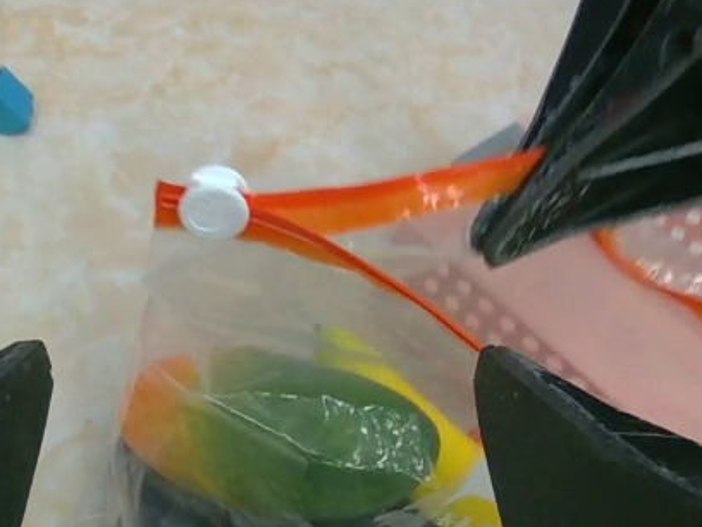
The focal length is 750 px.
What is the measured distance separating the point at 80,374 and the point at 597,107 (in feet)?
0.91

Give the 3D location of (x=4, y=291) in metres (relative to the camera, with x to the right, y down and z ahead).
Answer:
(-0.191, 0.016, 0.388)

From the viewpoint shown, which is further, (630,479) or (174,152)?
(174,152)

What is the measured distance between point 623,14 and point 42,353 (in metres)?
0.18

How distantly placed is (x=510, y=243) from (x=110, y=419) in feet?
0.74

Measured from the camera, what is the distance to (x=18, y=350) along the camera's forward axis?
0.13 m

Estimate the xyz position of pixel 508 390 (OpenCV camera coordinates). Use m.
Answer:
(0.027, 0.022, 0.133)

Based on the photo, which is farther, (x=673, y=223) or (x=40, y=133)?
(x=673, y=223)

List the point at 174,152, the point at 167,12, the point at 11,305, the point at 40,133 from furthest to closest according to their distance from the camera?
the point at 167,12, the point at 174,152, the point at 40,133, the point at 11,305

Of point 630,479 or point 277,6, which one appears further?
point 277,6

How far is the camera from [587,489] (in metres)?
0.10

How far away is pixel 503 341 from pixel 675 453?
1.037ft

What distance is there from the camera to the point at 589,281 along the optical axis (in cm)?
55.7

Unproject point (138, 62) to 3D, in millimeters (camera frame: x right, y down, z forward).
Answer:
(-164, -154, 557)

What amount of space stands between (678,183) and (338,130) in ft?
1.17

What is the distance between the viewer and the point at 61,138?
47.7 centimetres

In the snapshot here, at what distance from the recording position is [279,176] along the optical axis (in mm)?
524

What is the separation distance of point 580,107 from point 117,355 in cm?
26.6

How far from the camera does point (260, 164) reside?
20.65 inches

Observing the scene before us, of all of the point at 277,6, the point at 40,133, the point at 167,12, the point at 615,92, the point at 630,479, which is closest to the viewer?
the point at 630,479

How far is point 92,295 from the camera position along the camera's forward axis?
16.01 inches

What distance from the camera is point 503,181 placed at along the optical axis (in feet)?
0.76

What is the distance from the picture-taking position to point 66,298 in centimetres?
39.8
